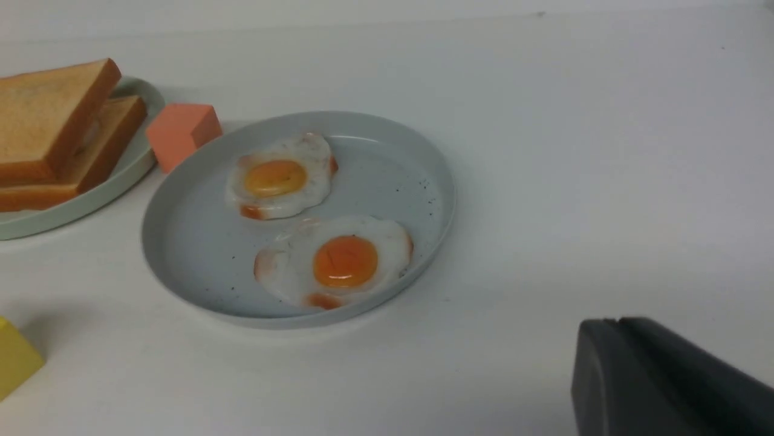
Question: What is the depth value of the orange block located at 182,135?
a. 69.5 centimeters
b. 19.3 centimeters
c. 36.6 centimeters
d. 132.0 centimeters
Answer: c.

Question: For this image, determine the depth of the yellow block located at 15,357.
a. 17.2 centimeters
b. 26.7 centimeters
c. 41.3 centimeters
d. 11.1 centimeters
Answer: b.

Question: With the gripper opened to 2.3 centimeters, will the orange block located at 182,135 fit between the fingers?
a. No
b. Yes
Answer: a.

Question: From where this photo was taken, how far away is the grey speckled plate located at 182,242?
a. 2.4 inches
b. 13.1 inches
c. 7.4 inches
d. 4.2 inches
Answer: b.

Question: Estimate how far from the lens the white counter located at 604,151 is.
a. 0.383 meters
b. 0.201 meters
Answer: a.

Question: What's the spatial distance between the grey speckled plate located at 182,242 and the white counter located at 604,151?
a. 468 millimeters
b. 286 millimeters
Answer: b.

